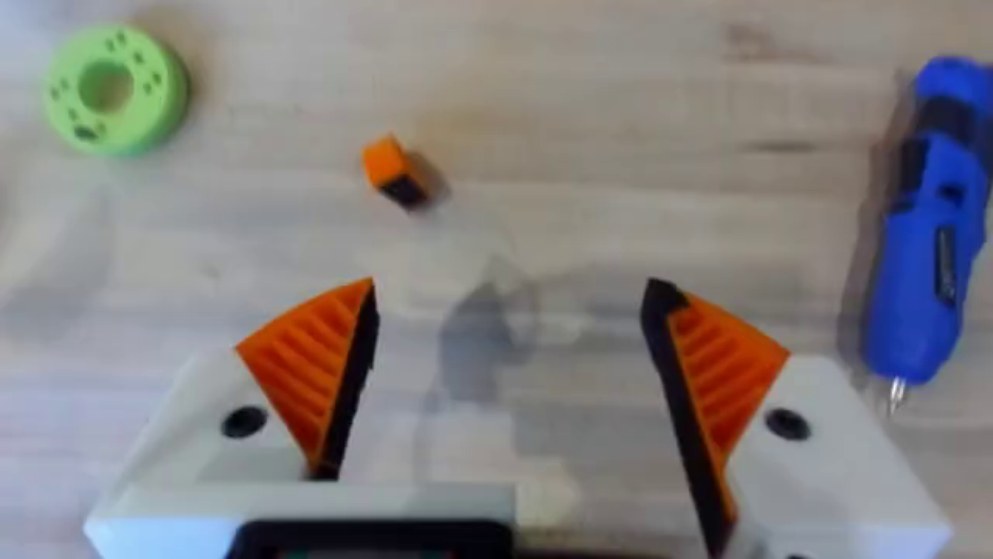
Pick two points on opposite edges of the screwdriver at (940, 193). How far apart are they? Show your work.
Physical size ~ 21.4 cm
Edge pixels: (901, 403), (966, 60)
Size in pixels = sqrt((966 - 901)**2 + (403 - 60)**2) = 349 px
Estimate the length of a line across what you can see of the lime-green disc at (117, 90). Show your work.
Physical size ~ 9.1 cm
Edge pixels: (45, 90), (186, 90)
Size in pixels = 186 - 45 = 141 px
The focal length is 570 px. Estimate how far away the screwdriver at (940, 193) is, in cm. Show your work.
Distance = focal length * physical size / size in pixels = 570 * 21.4 / 349 = 35.0 cm
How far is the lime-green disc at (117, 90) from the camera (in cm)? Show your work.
Distance = focal length * physical size / size in pixels = 570 * 9.1 / 141 = 36.8 cm
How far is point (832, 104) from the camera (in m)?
0.374
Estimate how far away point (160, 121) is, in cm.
37.0
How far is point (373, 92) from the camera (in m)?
0.385
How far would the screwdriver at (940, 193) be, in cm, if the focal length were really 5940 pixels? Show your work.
Distance = focal length * physical size / size in pixels = 5940 * 21.4 / 349 = 364.2 cm
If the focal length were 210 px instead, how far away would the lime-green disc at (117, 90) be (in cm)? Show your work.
Distance = focal length * physical size / size in pixels = 210 * 9.1 / 141 = 13.6 cm
